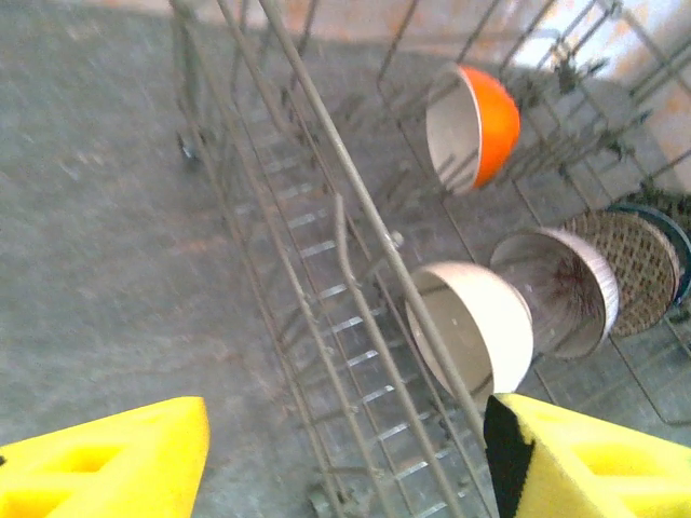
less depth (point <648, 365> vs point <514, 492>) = point <514, 492>
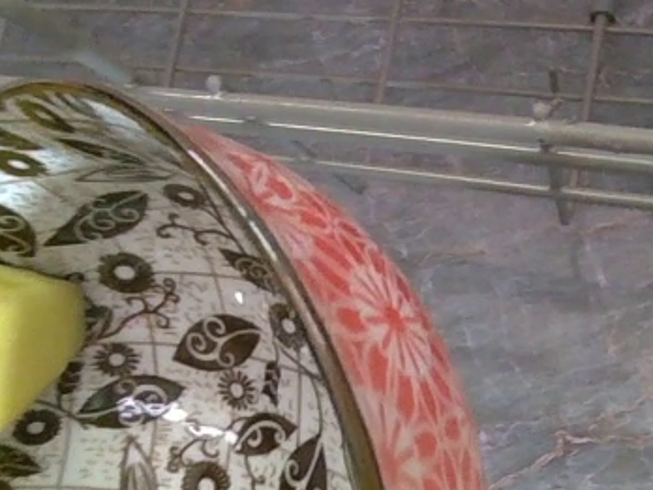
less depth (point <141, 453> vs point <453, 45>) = point <141, 453>
